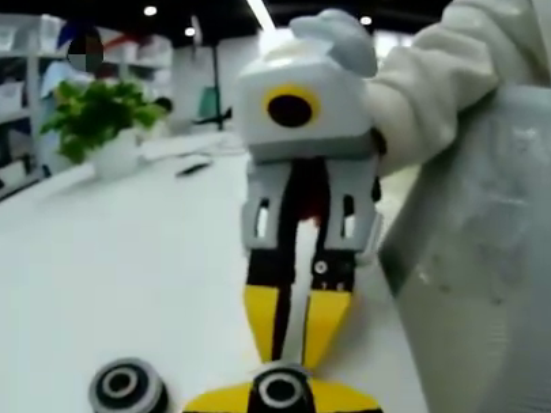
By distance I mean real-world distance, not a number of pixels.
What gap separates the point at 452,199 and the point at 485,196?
0.036 meters

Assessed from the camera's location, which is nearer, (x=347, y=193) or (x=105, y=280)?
(x=347, y=193)

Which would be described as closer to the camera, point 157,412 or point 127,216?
point 157,412

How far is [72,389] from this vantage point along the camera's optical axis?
0.386 feet

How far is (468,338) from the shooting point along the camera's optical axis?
139 mm

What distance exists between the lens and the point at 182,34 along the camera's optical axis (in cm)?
448.5

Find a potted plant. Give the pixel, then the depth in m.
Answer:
(99,120), 0.633 m

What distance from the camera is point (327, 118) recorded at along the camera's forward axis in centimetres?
14.5

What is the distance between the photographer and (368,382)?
0.130m

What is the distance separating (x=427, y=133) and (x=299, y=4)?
4760mm

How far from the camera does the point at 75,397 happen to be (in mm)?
112

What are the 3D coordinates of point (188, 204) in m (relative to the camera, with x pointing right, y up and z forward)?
(-0.133, 0.005, 0.432)

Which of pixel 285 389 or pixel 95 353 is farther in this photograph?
pixel 95 353

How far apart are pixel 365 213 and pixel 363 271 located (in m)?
0.104

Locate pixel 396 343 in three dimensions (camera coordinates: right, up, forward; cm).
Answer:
(7.7, -8.4, 15.6)

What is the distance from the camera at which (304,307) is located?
0.197 m

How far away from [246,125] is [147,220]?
283 mm

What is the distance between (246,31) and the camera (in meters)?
4.714
